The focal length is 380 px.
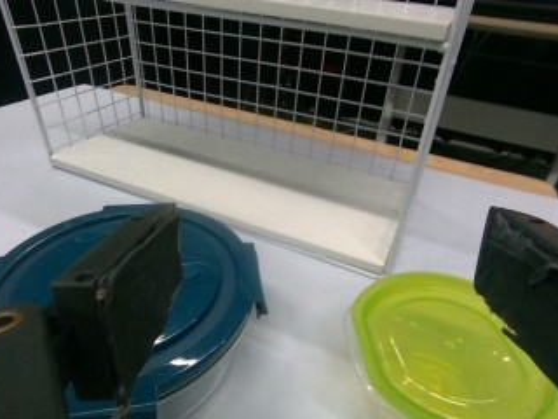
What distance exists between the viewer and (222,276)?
222mm

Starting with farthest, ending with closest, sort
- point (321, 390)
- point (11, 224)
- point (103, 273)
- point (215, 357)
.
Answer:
point (11, 224)
point (321, 390)
point (215, 357)
point (103, 273)

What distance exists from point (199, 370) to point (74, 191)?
0.306 m

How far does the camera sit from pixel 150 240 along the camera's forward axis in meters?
0.080

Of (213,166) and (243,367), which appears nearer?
(243,367)

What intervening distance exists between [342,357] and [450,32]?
0.709 ft

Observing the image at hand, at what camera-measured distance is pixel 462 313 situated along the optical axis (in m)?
0.215

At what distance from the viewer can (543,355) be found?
72 millimetres

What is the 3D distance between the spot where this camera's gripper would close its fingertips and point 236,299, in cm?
11.0

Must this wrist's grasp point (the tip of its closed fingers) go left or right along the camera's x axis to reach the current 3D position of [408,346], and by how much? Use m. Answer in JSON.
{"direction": "right", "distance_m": 0.056}

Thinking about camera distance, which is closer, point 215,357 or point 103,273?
point 103,273

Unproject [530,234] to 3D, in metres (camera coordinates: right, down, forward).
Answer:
(0.052, 0.005, 0.076)

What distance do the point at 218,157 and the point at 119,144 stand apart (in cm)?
12.9

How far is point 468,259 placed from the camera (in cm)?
34.4

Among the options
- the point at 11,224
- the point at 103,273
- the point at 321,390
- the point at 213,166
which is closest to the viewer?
the point at 103,273

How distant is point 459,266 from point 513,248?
0.281 meters

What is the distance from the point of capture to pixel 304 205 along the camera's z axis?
382 mm

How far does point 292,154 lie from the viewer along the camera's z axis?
1.567ft

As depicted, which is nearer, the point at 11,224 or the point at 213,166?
the point at 11,224

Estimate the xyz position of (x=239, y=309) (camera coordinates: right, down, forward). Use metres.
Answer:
(-0.021, 0.053, 0.202)

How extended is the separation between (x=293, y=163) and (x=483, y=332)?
29.9 cm

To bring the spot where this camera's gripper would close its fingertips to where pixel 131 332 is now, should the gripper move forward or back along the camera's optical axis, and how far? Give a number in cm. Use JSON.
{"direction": "back", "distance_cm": 4.0}

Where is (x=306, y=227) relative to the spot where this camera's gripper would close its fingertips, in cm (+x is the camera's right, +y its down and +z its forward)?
(1.3, 1.1, 23.9)

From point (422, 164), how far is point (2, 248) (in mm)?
349

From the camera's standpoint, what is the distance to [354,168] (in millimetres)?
478

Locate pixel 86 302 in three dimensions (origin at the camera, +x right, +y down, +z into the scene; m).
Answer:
(-0.031, 0.015, 0.062)

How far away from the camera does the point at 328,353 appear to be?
0.844ft
